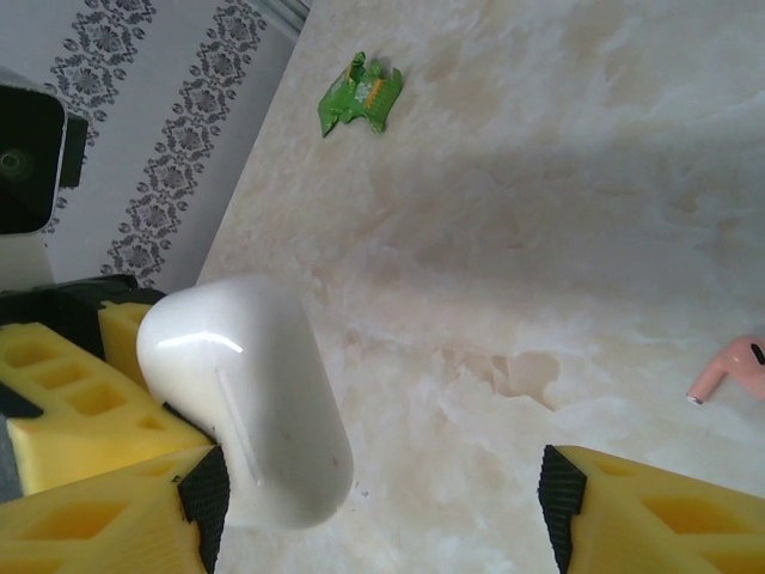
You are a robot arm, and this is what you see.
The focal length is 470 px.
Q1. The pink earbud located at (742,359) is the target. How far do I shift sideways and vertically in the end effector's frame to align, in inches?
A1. right 5.1 in, then down 0.9 in

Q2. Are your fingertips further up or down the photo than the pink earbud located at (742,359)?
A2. down

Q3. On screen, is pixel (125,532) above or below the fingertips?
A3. below

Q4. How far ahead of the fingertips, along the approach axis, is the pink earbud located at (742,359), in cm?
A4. about 7.1 cm

